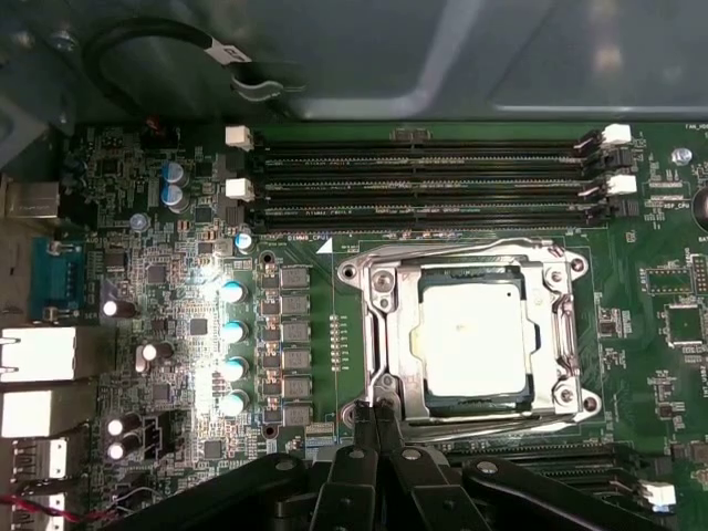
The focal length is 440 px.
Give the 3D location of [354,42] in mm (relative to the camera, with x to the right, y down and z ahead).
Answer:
(1, -75, 142)

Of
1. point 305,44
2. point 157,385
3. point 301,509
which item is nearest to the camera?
point 301,509

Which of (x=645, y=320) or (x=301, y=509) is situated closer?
(x=301, y=509)

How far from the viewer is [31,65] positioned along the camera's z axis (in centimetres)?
12.1

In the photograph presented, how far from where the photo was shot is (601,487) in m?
0.169

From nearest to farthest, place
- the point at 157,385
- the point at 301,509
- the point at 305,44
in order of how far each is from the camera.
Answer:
1. the point at 301,509
2. the point at 305,44
3. the point at 157,385

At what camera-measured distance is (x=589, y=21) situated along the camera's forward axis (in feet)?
0.425

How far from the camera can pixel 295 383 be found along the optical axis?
0.165 meters

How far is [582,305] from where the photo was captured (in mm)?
182

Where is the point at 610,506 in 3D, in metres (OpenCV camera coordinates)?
(0.053, 0.047, 0.088)

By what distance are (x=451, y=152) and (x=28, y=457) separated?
0.193m

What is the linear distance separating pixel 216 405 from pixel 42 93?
11.8 centimetres

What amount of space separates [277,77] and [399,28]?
0.162ft

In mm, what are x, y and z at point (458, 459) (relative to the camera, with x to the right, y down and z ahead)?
(42, 72, 170)

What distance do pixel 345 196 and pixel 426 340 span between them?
0.215 feet

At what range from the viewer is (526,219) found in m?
0.182

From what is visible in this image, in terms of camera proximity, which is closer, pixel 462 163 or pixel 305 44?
pixel 305 44

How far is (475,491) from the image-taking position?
0.101 meters

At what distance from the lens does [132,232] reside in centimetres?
17.5

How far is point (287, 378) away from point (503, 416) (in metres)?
0.084

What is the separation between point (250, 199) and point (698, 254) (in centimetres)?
19.1

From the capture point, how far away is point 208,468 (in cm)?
16.6
